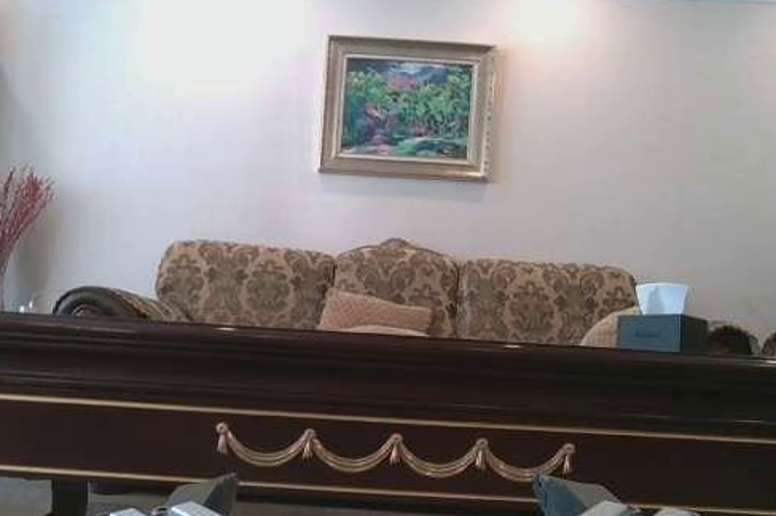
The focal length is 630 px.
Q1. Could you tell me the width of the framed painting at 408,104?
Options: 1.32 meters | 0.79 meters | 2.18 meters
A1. 0.79 meters

